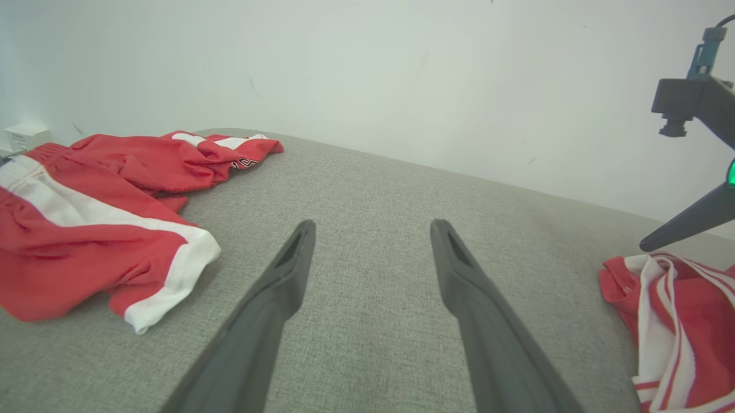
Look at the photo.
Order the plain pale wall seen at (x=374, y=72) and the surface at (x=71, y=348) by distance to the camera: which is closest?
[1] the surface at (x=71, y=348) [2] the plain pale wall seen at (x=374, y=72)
[1]
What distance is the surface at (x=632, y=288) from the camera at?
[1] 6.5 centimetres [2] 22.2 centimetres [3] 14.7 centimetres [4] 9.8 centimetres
[2]
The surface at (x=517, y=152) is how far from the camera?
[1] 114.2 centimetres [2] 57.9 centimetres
[2]
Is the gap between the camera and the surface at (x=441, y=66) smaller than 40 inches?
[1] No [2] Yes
[2]
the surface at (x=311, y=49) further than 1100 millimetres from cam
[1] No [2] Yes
[1]
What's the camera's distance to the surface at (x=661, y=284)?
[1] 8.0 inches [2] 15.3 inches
[1]
